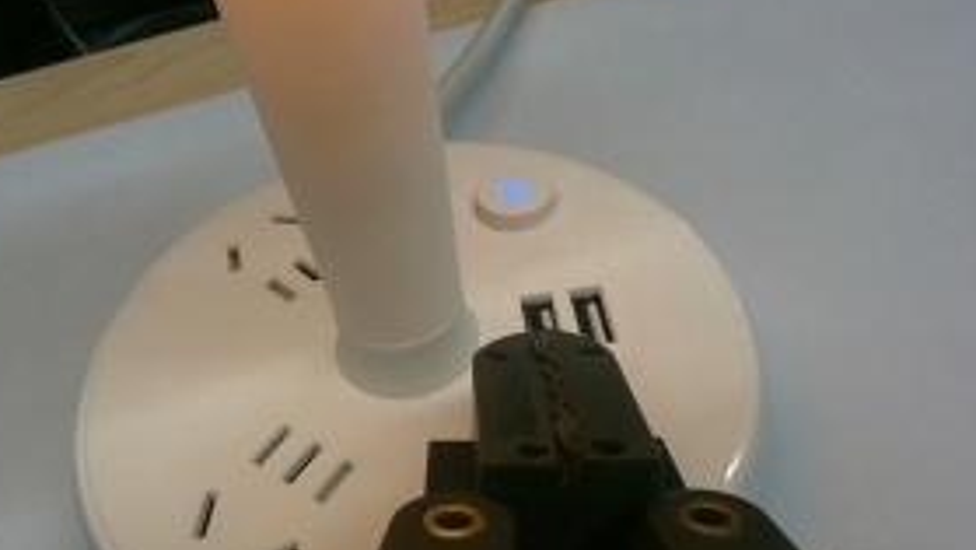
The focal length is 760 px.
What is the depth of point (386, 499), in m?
0.11
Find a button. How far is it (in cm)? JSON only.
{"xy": [519, 194], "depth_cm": 14.8}
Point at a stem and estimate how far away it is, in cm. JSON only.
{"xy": [362, 148], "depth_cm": 9.1}
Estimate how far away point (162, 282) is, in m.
0.15
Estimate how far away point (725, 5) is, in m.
0.25
